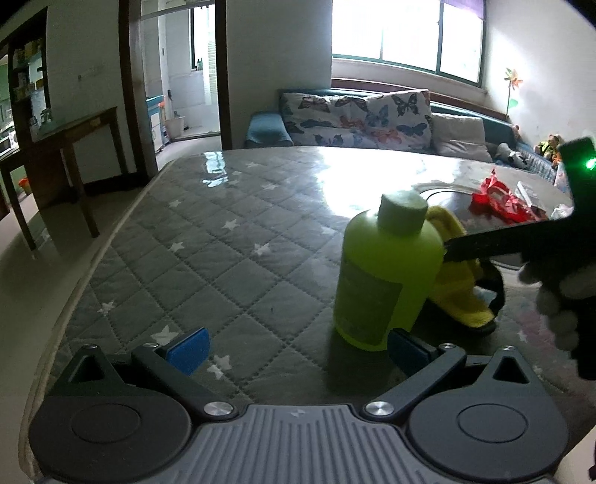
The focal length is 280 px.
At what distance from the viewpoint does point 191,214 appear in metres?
0.37

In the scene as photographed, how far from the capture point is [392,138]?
69.19 inches

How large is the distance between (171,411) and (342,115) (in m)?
1.95

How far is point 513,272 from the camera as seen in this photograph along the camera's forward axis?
28.7 centimetres

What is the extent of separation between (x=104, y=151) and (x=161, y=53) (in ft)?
7.64

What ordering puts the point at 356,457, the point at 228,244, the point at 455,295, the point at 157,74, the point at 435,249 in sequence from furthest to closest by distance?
the point at 157,74 → the point at 228,244 → the point at 455,295 → the point at 435,249 → the point at 356,457

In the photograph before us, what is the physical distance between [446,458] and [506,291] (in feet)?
1.00

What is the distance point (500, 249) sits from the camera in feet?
0.56

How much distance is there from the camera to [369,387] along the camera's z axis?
0.18 meters

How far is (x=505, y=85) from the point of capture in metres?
1.86

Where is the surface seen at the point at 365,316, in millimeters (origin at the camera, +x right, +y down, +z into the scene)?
(44, 35, 178)

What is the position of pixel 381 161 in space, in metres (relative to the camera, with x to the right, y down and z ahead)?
(0.179, -0.221, 0.560)

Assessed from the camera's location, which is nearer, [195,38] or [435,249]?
[435,249]

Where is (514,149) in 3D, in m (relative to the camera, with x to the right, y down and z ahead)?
(2.101, -1.102, 1.917)

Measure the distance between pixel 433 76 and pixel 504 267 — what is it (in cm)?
296.2

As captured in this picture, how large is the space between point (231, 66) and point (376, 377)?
213.2cm

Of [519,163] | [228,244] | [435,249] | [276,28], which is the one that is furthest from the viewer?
[519,163]

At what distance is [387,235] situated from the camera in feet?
0.51

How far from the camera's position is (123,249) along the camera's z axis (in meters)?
0.31

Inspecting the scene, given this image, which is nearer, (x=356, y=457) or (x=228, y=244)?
(x=356, y=457)

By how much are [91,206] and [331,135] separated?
6.649 ft

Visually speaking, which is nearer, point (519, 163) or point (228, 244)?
point (228, 244)

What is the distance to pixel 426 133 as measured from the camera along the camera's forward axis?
5.817ft
